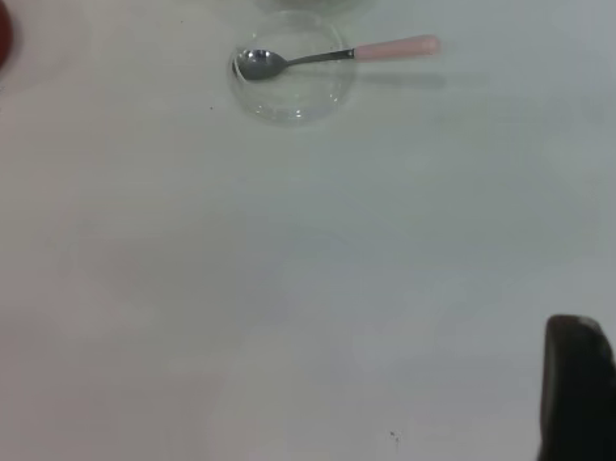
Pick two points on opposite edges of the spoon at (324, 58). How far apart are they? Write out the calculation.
Physical span ≈ 14.4 cm
Endpoints: (235, 66), (440, 48)
Span in the image = sqrt((440 - 235)^2 + (66 - 48)^2) = 206 px
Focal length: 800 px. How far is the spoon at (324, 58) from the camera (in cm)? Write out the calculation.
Distance from the camera = focal length * physical span / span in the image = 800 * 14.4 / 206 = 55.9 cm
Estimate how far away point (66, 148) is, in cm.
53.3
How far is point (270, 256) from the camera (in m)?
0.49
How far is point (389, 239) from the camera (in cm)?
49.7
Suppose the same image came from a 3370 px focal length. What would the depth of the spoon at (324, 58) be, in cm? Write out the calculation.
Distance from the camera = focal length * physical span / span in the image = 3370 * 14.4 / 206 = 235.6 cm
